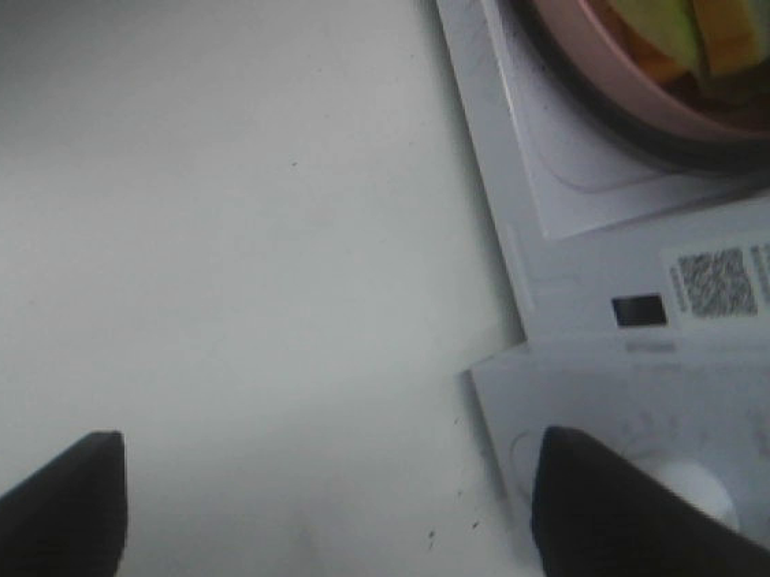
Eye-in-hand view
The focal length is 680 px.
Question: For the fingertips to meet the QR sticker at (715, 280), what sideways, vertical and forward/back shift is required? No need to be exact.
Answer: 107 mm right, 10 mm up and 75 mm forward to get there.

